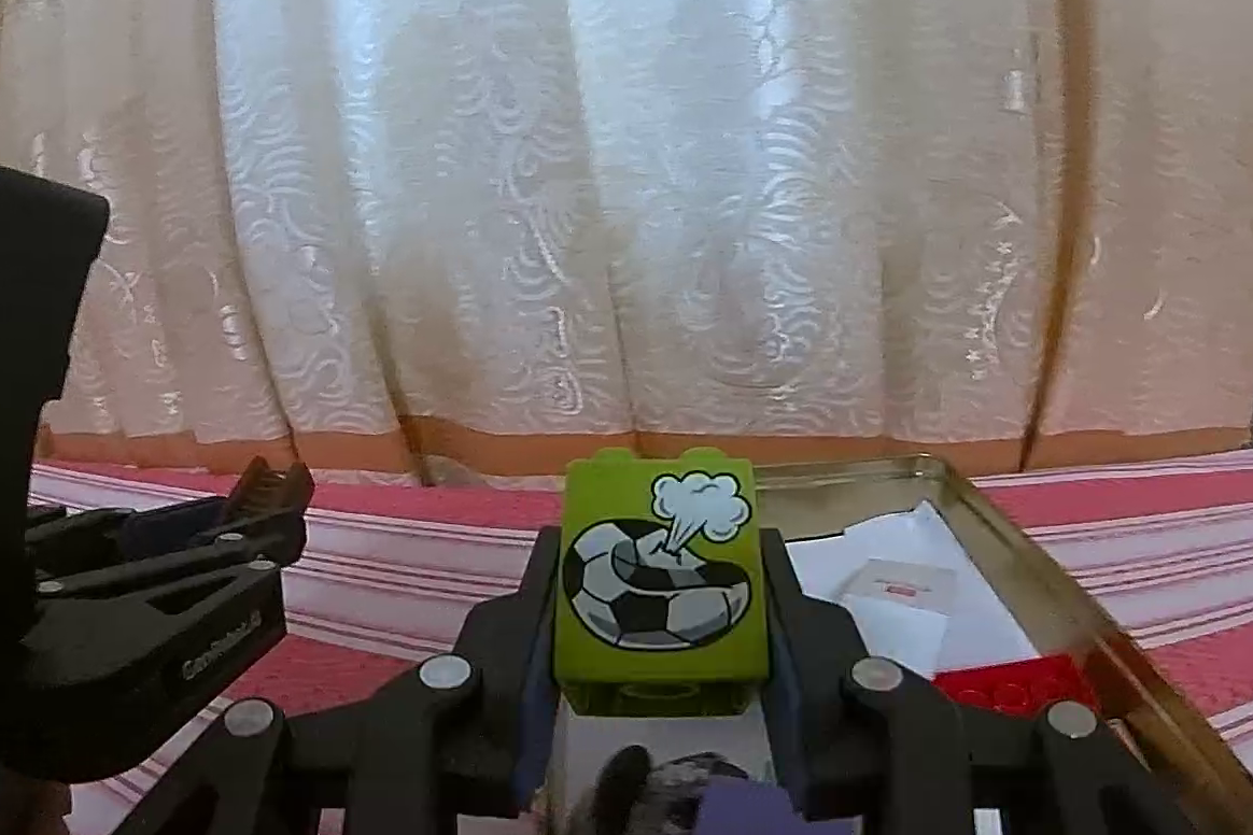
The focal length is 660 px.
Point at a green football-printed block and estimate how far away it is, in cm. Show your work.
Location: (661, 589)
Opposite edges: (560, 582), (763, 582)
Apparent size = 763 - 560 = 203 px
Physical size ≈ 3.1 cm
Distance = focal length * physical size / apparent size = 660 * 3.1 / 203 = 10.1 cm
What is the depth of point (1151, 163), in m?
0.317
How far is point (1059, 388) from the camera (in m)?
0.384
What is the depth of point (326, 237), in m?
0.362
